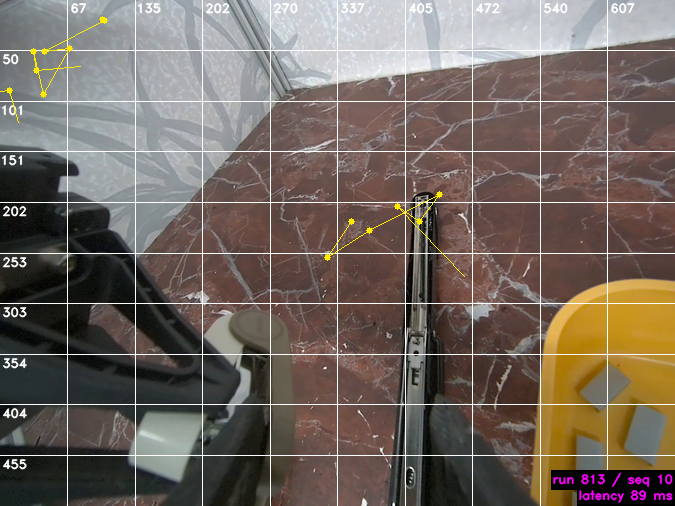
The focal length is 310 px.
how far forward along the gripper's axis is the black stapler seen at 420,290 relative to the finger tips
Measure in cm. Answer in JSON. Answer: {"value_cm": 14.8}
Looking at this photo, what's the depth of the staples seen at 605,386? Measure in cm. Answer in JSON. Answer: {"value_cm": 19.1}
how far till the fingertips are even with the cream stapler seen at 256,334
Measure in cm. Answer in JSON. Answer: {"value_cm": 3.6}
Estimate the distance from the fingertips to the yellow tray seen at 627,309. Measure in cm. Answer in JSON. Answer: {"value_cm": 18.1}
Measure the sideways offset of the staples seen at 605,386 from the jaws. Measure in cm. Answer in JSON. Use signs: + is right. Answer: {"right_cm": 16.4}
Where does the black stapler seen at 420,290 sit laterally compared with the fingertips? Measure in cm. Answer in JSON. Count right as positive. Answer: {"right_cm": 6.6}
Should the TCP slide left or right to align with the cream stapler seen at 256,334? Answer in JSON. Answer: {"value": "left"}
